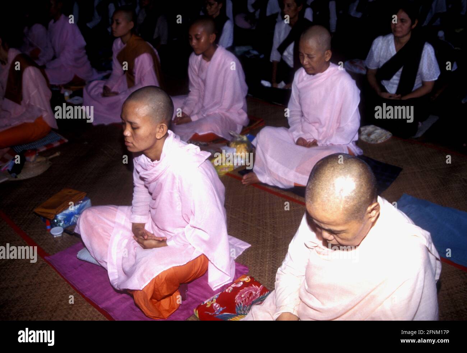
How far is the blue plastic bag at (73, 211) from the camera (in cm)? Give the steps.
Edges: (51, 226), (90, 200)
Real size ~ 43.4 cm
Size in the image = sqrt((90 - 51)**2 + (226 - 200)**2) = 47 px
Focal length ~ 400 px
Distance from the camera = focal length * real size / size in the image = 400 * 43.4 / 47 = 369.4 cm
